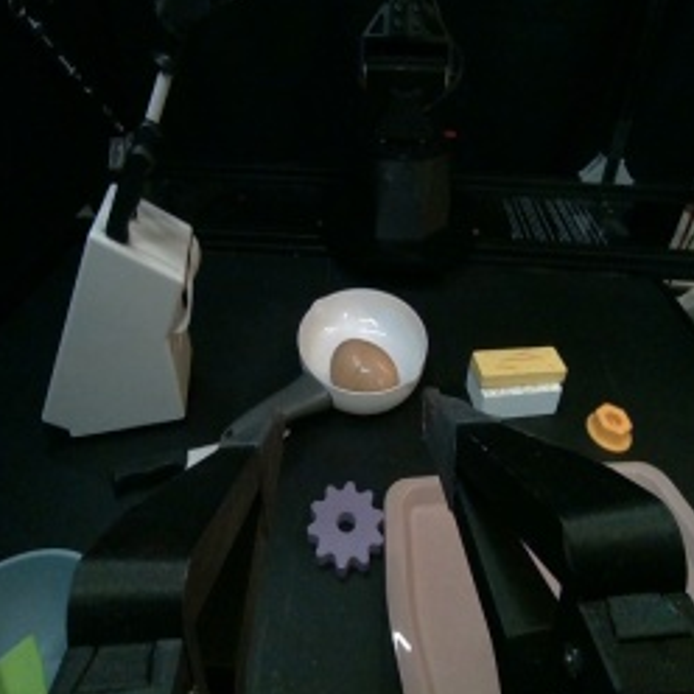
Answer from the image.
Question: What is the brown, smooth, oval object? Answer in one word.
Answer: Egg

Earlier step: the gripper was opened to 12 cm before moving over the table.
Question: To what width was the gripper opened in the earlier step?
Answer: 12 cm

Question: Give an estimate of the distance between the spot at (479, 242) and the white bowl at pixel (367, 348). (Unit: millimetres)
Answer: 231 mm

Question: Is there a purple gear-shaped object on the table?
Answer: Yes, there is.

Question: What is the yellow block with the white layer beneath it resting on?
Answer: It is resting on a light grey block.

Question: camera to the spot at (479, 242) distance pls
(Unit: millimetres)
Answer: 526 mm

